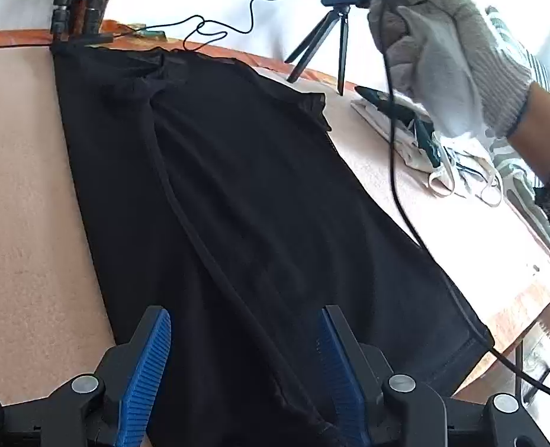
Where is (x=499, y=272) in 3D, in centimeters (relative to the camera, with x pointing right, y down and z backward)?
(32.2, 6.9, -44.4)

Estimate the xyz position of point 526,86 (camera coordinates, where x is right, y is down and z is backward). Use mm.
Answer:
(191, -100, -210)

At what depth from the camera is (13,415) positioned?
2.37 inches

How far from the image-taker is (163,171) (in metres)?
0.286

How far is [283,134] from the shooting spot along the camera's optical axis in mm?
422

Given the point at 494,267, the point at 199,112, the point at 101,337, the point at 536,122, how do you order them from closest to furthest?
the point at 101,337, the point at 536,122, the point at 199,112, the point at 494,267

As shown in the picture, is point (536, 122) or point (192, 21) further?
point (192, 21)

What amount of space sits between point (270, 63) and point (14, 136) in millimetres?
515

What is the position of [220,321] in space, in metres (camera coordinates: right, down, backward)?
(-0.033, 0.060, -0.214)

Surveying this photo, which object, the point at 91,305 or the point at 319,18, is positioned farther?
the point at 319,18

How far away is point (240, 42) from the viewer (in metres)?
0.637

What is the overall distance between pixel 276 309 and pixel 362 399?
169 millimetres

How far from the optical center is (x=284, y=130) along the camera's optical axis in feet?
1.413

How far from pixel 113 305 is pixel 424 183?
19.01 inches

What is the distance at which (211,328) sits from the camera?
208mm

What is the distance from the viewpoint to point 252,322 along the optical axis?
0.717 feet

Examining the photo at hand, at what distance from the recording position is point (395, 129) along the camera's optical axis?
0.549 metres

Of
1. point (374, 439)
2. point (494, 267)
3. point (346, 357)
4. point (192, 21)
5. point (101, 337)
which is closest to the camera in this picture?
point (374, 439)

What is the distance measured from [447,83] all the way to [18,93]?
0.408 metres

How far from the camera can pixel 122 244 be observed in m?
0.222

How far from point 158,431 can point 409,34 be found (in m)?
0.310

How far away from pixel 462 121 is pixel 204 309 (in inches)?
9.07

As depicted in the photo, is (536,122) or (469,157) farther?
(469,157)
